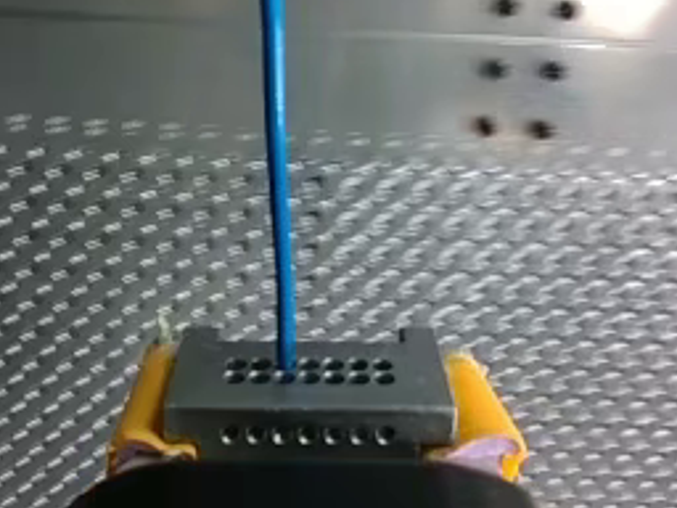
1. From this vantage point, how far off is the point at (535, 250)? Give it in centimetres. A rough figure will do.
46 centimetres
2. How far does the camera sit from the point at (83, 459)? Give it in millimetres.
499 millimetres
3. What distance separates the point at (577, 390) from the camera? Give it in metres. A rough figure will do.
0.50 metres
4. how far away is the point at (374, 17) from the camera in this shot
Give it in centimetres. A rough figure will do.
40 centimetres
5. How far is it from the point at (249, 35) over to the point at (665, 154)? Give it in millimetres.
230 millimetres
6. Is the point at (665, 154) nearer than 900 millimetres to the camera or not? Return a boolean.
true
